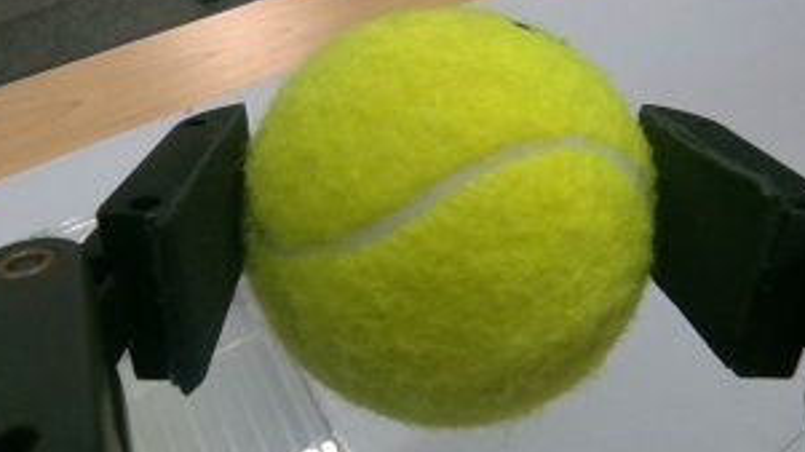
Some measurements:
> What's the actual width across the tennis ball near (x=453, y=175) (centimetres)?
5.2 cm
